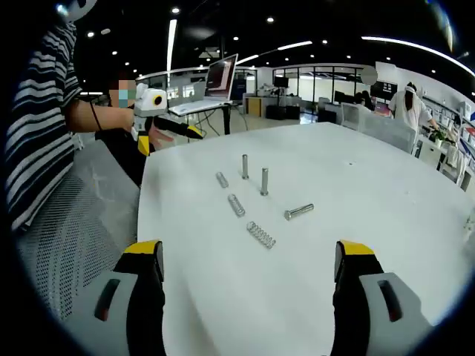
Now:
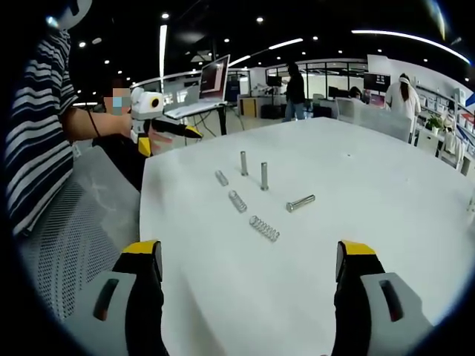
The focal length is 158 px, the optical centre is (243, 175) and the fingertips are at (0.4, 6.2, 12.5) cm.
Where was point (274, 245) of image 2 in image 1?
[270, 252]
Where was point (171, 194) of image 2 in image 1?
[171, 192]
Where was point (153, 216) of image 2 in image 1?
[152, 215]
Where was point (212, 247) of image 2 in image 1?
[209, 250]
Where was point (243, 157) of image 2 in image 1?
[244, 160]
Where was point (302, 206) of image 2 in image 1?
[300, 215]
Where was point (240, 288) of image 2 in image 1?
[235, 293]
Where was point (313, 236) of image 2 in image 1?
[310, 245]
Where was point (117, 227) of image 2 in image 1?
[116, 219]
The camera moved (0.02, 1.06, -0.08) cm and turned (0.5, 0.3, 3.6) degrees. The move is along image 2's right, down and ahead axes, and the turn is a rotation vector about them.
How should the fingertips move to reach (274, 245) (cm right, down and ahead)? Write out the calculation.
In image 1: (270, 252)
Lens distortion: small
Without the rotation = (270, 252) rotated by (-0.5, -0.3, -3.6) degrees = (274, 252)
Disparity in y = 252 - 245 = 7 px, too small to triangulate
Depth by eye ≈ 20.2 cm
Right of the camera ≈ 4.3 cm
Down from the camera ≈ 9.8 cm
Offset = (right, down, depth) - fingertips = (4.3, 9.8, 20.2) - (0.4, 6.2, 12.5) = (3.9, 3.6, 7.7) cm
Between the fingers? no
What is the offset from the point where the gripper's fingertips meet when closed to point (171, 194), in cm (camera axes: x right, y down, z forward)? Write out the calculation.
In image 1: (171, 192)
Lens distortion: small
Without the rotation = (171, 192) rotated by (-0.5, -0.3, -3.6) degrees = (171, 198)
Disparity in y = 198 - 194 = 4 px, too small to triangulate
Depth by eye ≈ 33.5 cm
Right of the camera ≈ -16.5 cm
Down from the camera ≈ 4.5 cm
Offset = (right, down, depth) - fingertips = (-16.5, 4.5, 33.5) - (0.4, 6.2, 12.5) = (-16.9, -1.7, 21.0) cm
Between the fingers? no
